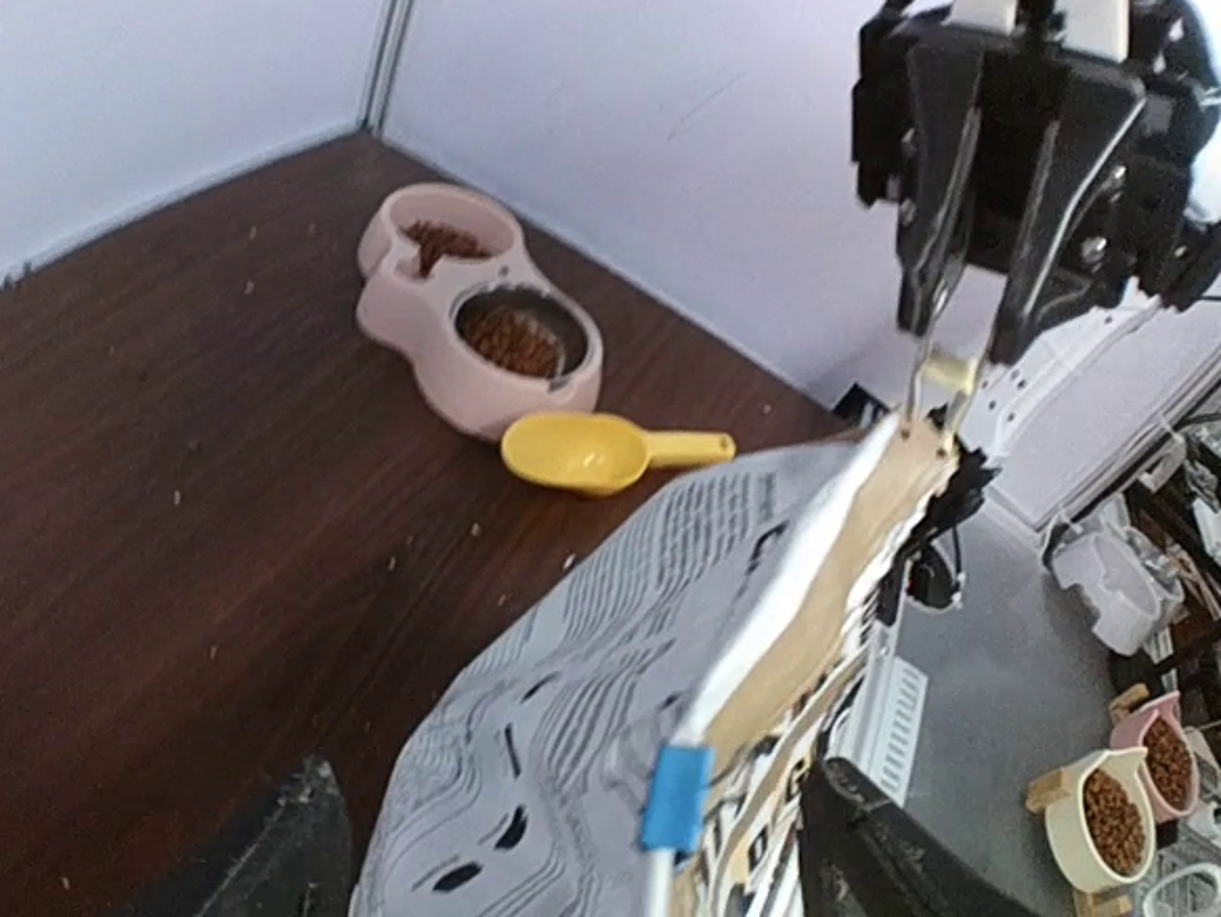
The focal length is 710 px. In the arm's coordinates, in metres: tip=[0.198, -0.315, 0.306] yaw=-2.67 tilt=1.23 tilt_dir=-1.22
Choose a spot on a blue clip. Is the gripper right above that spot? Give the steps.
Blue clip: pixel (672, 817)
Where the gripper would land: (446, 892)
Gap right in the image ~ 0.031 m
Gap up in the image ~ 0.008 m
Image right, in the arm's axes = (cos(yaw), sin(yaw)) = (cos(-2.67), sin(-2.67)) = (-0.891, -0.454)
Image up, in the arm's axes = (-sin(yaw), cos(yaw)) = (0.454, -0.891)
Move = gap right * image right + gap up * image up = 0.031 * (-0.891, -0.454) + 0.008 * (0.454, -0.891) = (-0.024, -0.021) m
Goal = tip + move = (0.198, -0.315) + (-0.024, -0.021) = (0.174, -0.336) m
Length of the move = sqrt((-0.024)**2 + (-0.021)**2) = 0.032 m
Lined up (within 0.02 m)? 0.032 >= 0.02, so no
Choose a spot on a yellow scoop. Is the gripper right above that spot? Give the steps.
Yellow scoop: pixel (594, 454)
Where the gripper would land: (446, 892)
Gap right in the image ~ 0.099 m
Gap up in the image ~ 0.324 m
Image right, in the arm's axes = (cos(yaw), sin(yaw)) = (cos(-2.67), sin(-2.67)) = (-0.891, -0.454)
Image up, in the arm's axes = (-sin(yaw), cos(yaw)) = (0.454, -0.891)
Move = gap right * image right + gap up * image up = 0.099 * (-0.891, -0.454) + 0.324 * (0.454, -0.891) = (0.059, -0.334) m
Goal = tip + move = (0.198, -0.315) + (0.059, -0.334) = (0.257, -0.649) m
Length of the move = sqrt(0.059**2 + (-0.334)**2) = 0.339 m
Lined up (within 0.02 m)? 0.339 >= 0.02, so no
